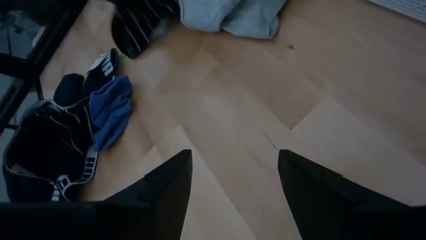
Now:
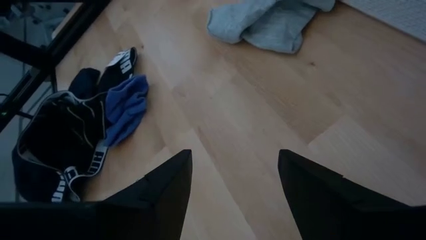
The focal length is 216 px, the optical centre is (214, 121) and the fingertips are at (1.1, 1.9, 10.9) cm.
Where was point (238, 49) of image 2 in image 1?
[217, 40]
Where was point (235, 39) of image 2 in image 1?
[214, 28]
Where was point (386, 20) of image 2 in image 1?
out of view
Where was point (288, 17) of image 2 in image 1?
[262, 1]
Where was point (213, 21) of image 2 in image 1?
[189, 13]
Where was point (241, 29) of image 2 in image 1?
[220, 19]
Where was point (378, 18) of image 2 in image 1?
out of view
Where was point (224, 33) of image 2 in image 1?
[202, 24]
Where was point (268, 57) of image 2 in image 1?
[247, 44]
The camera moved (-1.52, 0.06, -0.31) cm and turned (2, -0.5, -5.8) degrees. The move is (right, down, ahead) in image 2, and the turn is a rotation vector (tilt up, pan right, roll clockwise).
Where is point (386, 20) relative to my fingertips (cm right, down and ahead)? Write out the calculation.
Same point in image 1: out of view, so can't triangulate
Depth by eye ≈ 19.3 cm
Right of the camera ≈ 15.6 cm
Down from the camera ≈ -9.1 cm
Offset = (right, down, depth) − fingertips = (15.6, -9.1, 19.3) − (1.1, 1.9, 10.9) = (14.5, -11.0, 8.4) cm
Would the fingertips close on that exact spot? no
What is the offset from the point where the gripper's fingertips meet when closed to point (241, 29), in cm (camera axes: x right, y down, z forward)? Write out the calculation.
Same point in image 1: (220, 19)
Lens distortion: small
Without the rotation = (220, 19) rotated by (-2, 0.5, 5.8) degrees = (232, 29)
Disparity in x = 232 − 241 = -9 px, too small to triangulate
Depth by eye ≈ 25.2 cm
Right of the camera ≈ 3.3 cm
Down from the camera ≈ -10.7 cm
Offset = (right, down, depth) − fingertips = (3.3, -10.7, 25.2) − (1.1, 1.9, 10.9) = (2.2, -12.6, 14.3) cm
Would the fingertips close on that exact spot? no
